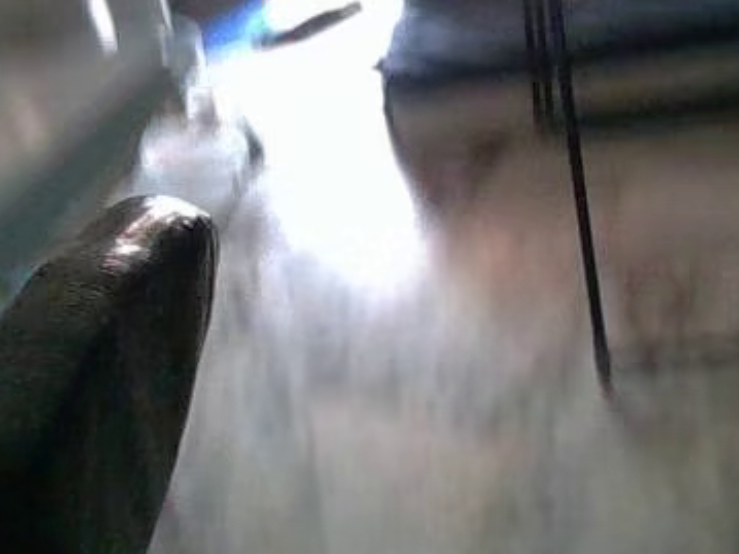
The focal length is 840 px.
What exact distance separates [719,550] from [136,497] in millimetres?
998

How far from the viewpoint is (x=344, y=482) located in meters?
1.143

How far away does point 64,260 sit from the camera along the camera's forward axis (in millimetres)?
81

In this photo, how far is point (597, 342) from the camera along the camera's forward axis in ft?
3.779

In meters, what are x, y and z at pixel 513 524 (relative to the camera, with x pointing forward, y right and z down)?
(1.030, 0.176, 0.296)

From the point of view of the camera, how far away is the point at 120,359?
0.241 ft

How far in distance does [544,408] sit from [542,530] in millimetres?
200

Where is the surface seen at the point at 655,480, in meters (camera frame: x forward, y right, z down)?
(1.029, 0.352, 0.249)

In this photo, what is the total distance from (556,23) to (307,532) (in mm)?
729

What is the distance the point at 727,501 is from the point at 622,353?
0.929 feet

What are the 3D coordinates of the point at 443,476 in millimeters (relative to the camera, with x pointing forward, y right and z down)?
(1111, 98, 256)

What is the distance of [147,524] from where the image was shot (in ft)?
0.272

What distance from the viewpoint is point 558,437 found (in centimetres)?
112.2

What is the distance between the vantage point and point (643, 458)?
3.482ft

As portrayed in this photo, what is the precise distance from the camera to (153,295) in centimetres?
8.2

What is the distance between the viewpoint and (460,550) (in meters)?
1.019
